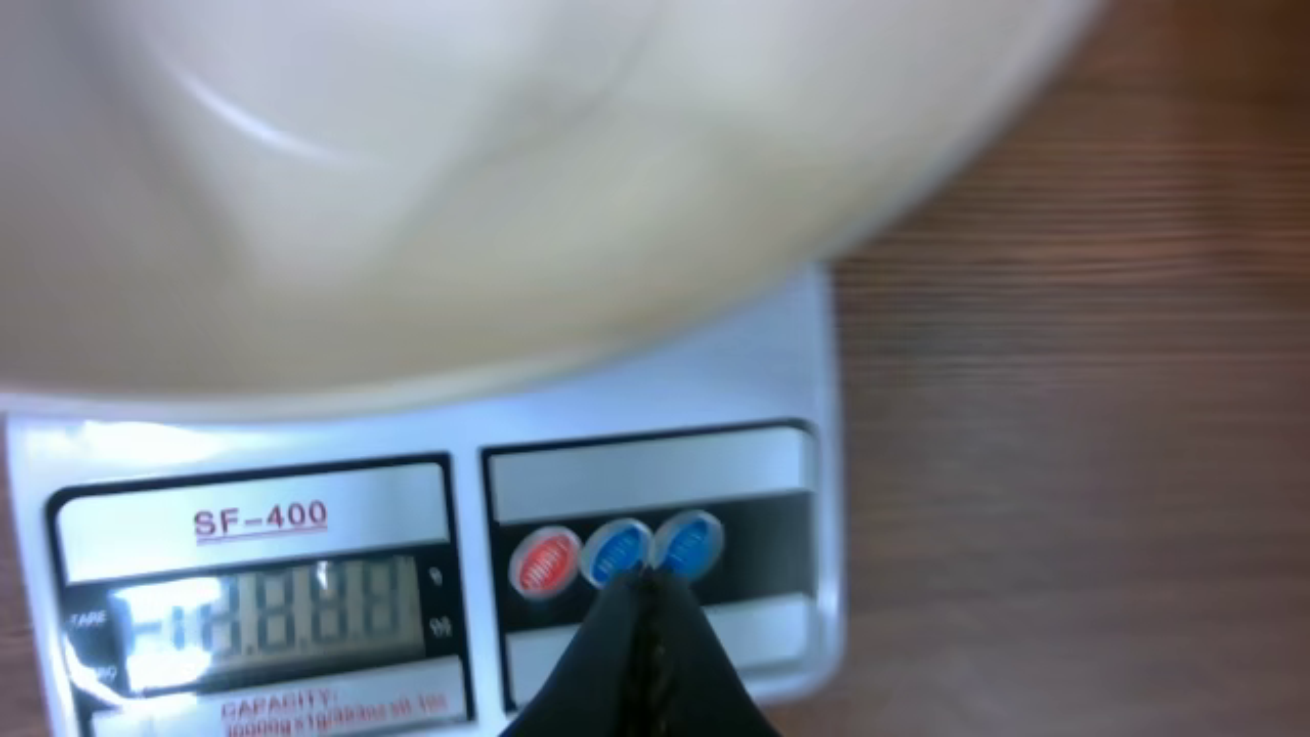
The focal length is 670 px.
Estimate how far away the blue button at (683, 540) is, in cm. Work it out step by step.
Actual size ≈ 1.4 cm
Edge pixels: (656, 530), (719, 555)
Size in pixels = √((719 - 656)² + (555 - 530)²) = 68 px
Distance = focal length × actual size / size in pixels = 670 × 1.4 / 68 = 13.8 cm
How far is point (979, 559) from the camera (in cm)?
17.0
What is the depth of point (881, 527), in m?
0.165
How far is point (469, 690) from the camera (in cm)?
13.0
